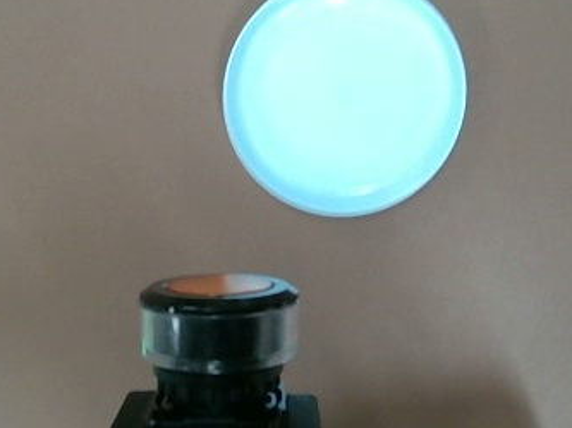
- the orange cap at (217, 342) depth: 0.135 meters
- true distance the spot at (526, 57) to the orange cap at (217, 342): 0.459 meters
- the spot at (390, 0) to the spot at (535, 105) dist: 0.142 meters
